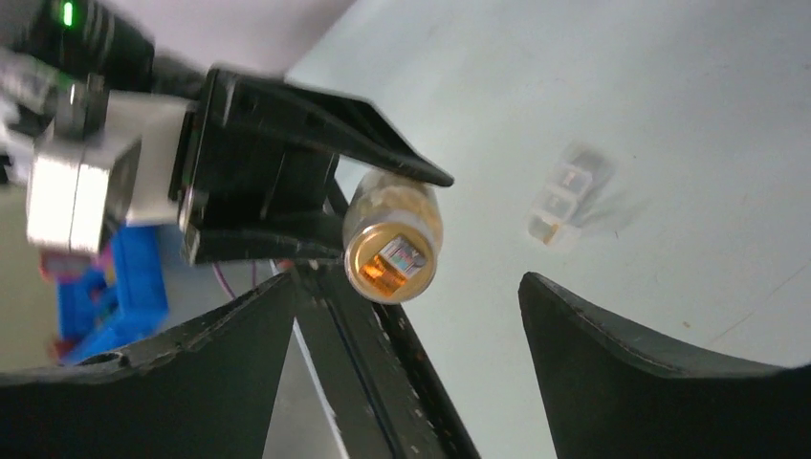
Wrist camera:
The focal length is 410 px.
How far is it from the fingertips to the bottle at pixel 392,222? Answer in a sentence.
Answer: Measured from the fingertips, the bottle at pixel 392,222 is 32 mm away.
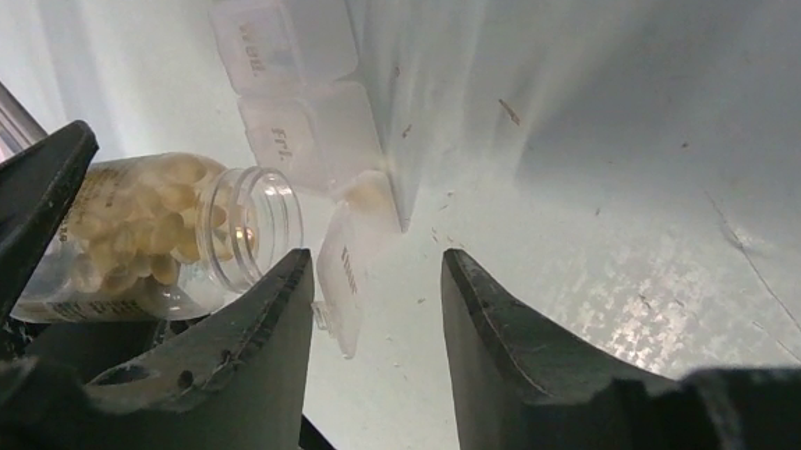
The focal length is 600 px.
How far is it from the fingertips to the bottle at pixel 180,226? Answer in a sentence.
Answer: Measured from the fingertips, the bottle at pixel 180,226 is 57 mm away.
